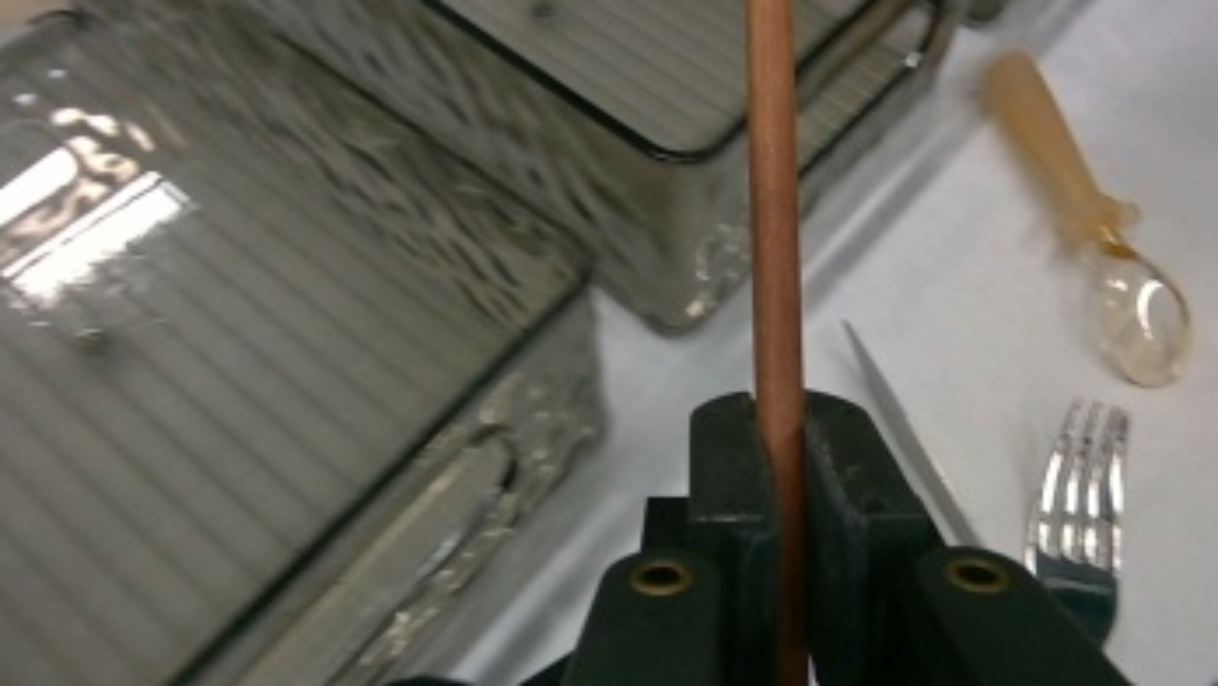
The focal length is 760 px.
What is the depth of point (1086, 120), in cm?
27.2
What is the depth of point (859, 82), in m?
0.208
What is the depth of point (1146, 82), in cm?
28.3
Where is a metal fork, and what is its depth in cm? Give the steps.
Position in the image: (1072, 540)
Opposite edges: (1031, 518), (1119, 522)
Span in pixels = √((1119 − 1031)² + (522 − 518)²) = 88 px
True span ≈ 2.4 cm
Distance from the camera = focal length × true span ÷ span in pixels = 760 × 2.4 ÷ 88 = 20.7 cm
